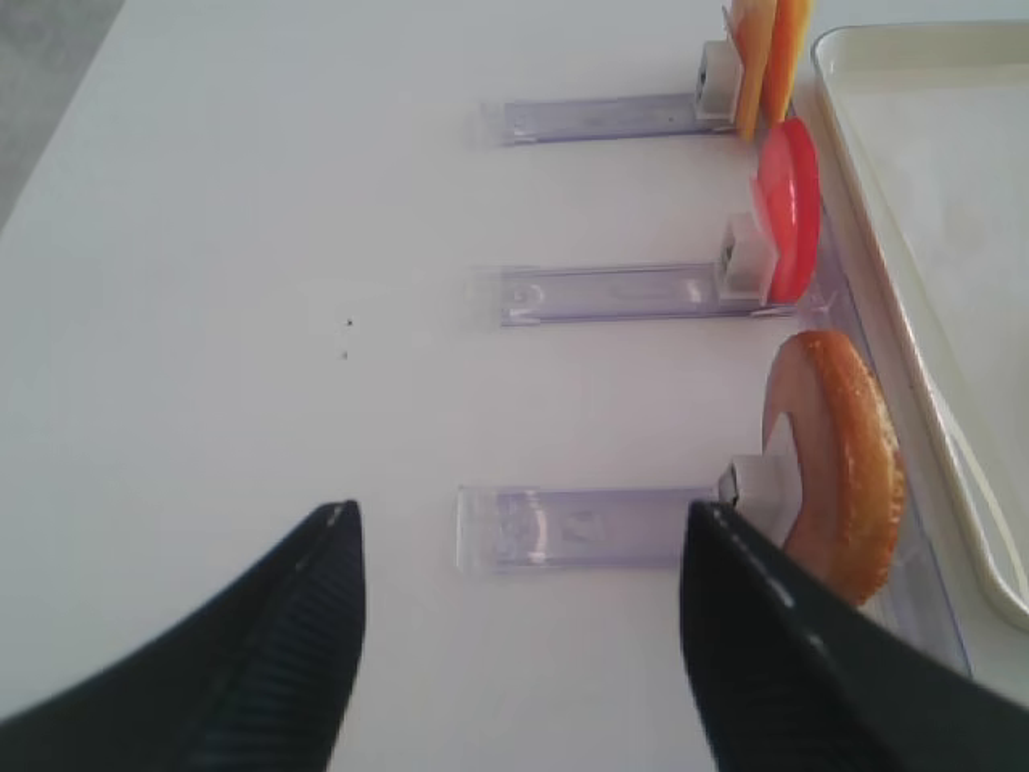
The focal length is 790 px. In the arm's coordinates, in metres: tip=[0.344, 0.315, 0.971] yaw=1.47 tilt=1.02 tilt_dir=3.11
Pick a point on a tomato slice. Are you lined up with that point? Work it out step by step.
Tomato slice: pixel (788, 193)
Spot straight below the gripper: (578, 762)
Error right in the image ≈ 0.102 m
Error up in the image ≈ 0.202 m
Image right, in the arm's axes = (cos(yaw), sin(yaw)) = (cos(1.47), sin(1.47)) = (0.101, 0.995)
Image up, in the arm's axes = (-sin(yaw), cos(yaw)) = (-0.995, 0.101)
Move = error right · image right + error up · image up = 0.102 · (0.101, 0.995) + 0.202 · (-0.995, 0.101) = (-0.191, 0.122) m
Goal = tip + move = (0.344, 0.315) + (-0.191, 0.122) = (0.153, 0.437) m
Length of the move = √((-0.191)² + 0.122²) = 0.227 m
Lined up (within 0.02 m)? 0.227 ≥ 0.02, so no
